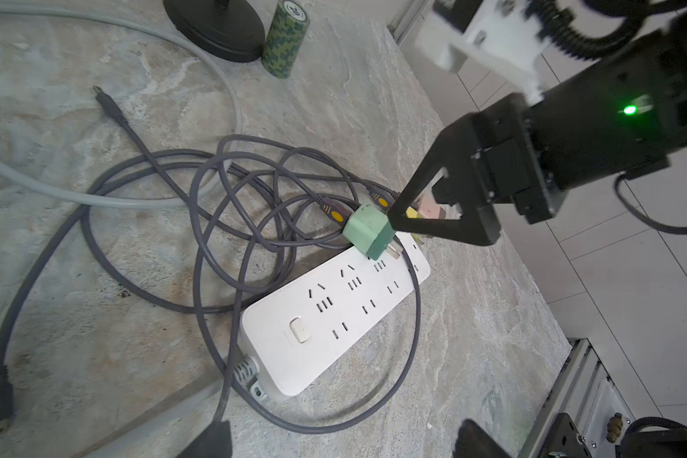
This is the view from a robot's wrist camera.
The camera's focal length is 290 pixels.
What depth would a depth sensor at the camera report for the green roll at (289, 26)? No need to be exact.
roughly 33 centimetres

Jaw opening for the green charger at (368, 229)? No need to be exact.
roughly 5 centimetres

depth of the white power strip at (303, 326)
No need to be exact.
roughly 23 centimetres

Quick check: the white power strip at (303, 326) wider than 3 centimetres? Yes or no?
yes

How far off is the white power strip at (303, 326) from the green roll at (289, 26)? No need to be exact.
roughly 31 centimetres

